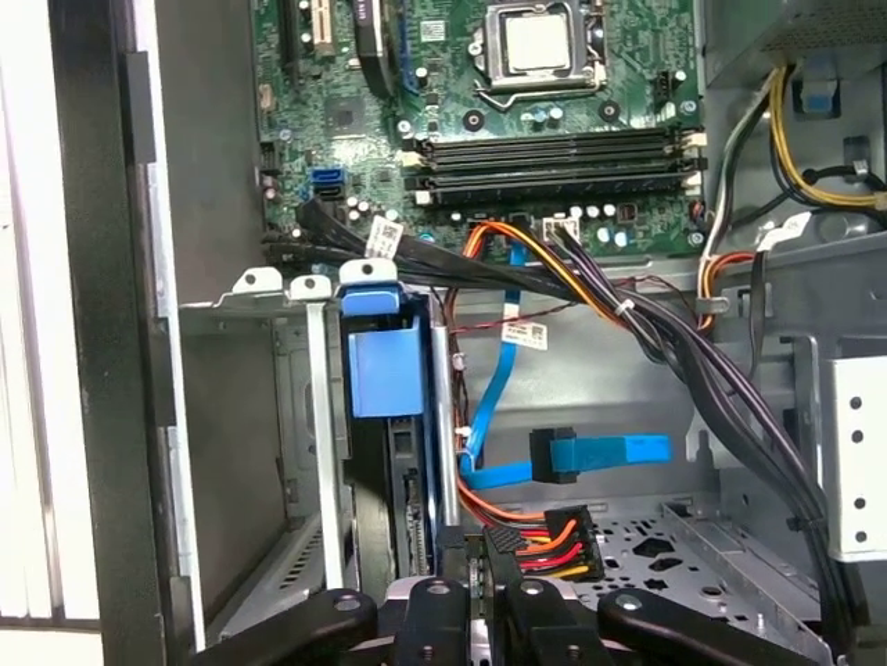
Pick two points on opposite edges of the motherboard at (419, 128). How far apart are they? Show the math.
Actual span ≈ 24.3 cm
Edges: (259, 128), (700, 128)
Span in the image = 700 − 259 = 441 px
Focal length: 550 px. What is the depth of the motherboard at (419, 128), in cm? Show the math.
Depth = focal length × actual span / span in the image = 550 × 24.3 / 441 = 30.3 cm
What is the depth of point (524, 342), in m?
0.268
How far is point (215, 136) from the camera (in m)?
0.249
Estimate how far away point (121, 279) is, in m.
0.152
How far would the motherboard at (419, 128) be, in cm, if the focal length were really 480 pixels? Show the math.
Depth = focal length × actual span / span in the image = 480 × 24.3 / 441 = 26.4 cm
